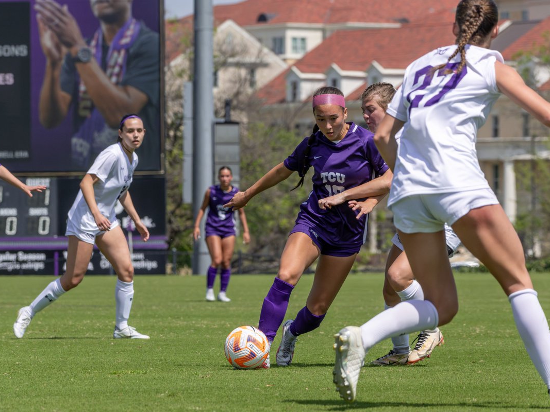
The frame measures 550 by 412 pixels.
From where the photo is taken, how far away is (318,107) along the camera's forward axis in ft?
48.8

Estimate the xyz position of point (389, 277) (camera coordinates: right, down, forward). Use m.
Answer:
(0.82, 0.51, 15.51)

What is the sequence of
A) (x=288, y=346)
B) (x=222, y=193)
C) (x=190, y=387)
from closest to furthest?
(x=190, y=387) → (x=288, y=346) → (x=222, y=193)

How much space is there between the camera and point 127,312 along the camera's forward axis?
20.4 m

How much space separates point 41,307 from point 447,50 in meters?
10.1

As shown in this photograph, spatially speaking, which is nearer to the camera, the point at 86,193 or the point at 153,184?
the point at 86,193

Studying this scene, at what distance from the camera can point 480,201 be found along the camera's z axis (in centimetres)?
1058

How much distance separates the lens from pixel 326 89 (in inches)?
597

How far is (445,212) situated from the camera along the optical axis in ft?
34.9

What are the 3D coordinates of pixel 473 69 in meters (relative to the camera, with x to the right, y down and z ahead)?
(0.99, -0.68, 10.81)

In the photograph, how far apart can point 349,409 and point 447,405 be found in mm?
620

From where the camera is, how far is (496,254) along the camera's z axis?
10.7m

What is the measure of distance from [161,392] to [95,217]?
20.3 ft

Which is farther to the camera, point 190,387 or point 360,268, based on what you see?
point 360,268

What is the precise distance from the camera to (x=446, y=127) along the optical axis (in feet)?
35.6

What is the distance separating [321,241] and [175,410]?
412 centimetres

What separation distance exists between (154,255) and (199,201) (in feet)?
8.57

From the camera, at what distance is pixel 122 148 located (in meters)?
20.0

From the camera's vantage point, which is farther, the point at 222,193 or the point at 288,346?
the point at 222,193

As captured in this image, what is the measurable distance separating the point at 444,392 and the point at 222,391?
1.29 m

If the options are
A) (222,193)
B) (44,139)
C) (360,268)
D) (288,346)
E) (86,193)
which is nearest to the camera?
(288,346)

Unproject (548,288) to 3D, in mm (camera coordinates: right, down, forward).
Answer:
(5657, 1710, 44957)

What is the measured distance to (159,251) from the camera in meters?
67.9
